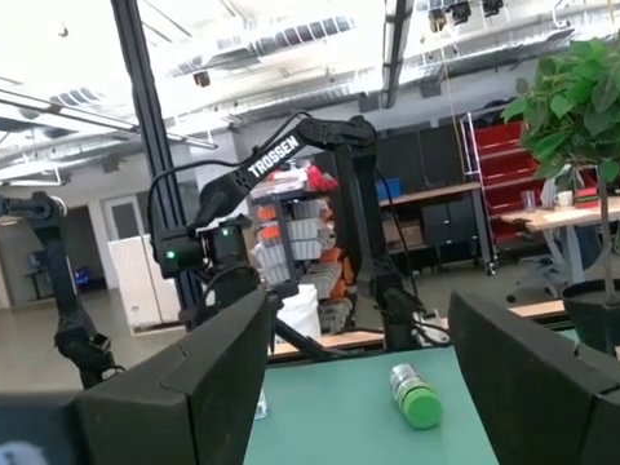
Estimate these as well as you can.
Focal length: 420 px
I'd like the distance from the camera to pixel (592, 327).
~54.0 cm.

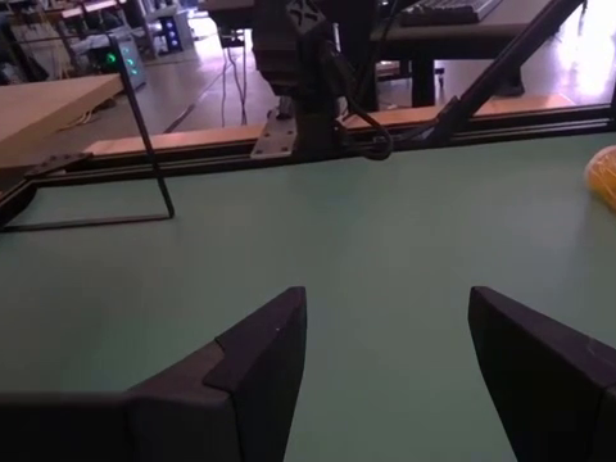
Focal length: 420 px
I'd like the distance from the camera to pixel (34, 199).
~54.1 cm.

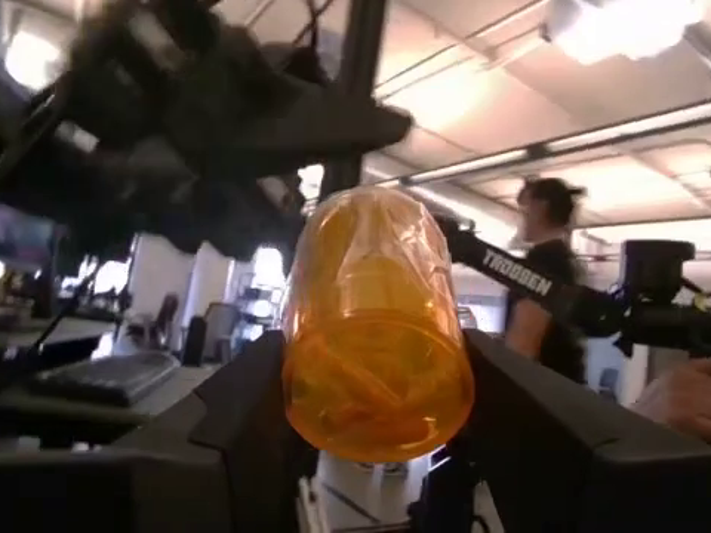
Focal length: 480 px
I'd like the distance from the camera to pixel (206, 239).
~20.7 cm.

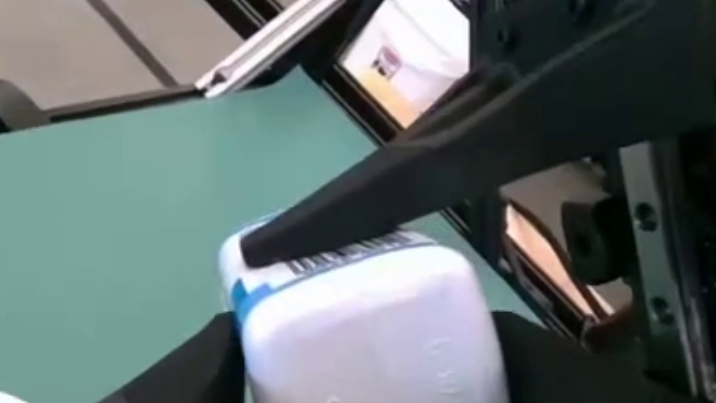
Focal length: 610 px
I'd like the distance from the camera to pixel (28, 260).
~25.0 cm.

